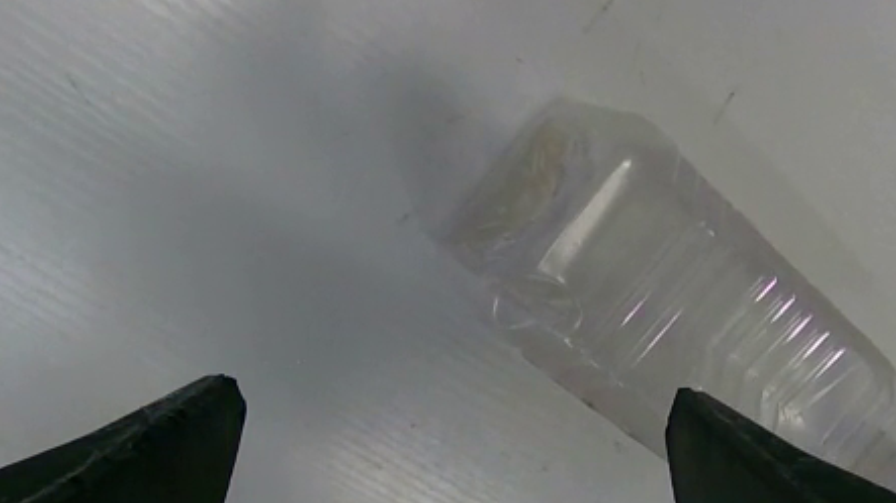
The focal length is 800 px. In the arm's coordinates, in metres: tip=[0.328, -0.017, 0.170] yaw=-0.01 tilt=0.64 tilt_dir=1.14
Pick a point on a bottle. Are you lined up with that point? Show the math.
Bottle: pixel (688, 302)
Where the gripper would land if it went straight down: (348, 230)
Gap right in the picture ≈ 0.096 m
Gap up in the picture ≈ -0.012 m
Picture right, in the arm's axes = (cos(yaw), sin(yaw)) = (cos(-0.01), sin(-0.01)) = (1.000, -0.010)
Picture up, in the arm's axes = (-sin(yaw), cos(yaw)) = (0.010, 1.000)
Move = gap right × picture right + gap up × picture up = 0.096 × (1.000, -0.010) + (-0.012) × (0.010, 1.000) = (0.096, -0.013) m
Target = tip + move = (0.328, -0.017) + (0.096, -0.013) = (0.424, -0.030) m
Distance to move = √(0.096² + (-0.013)²) = 0.097 m
Lined up (within 0.02 m)? 0.097 ≥ 0.02, so no
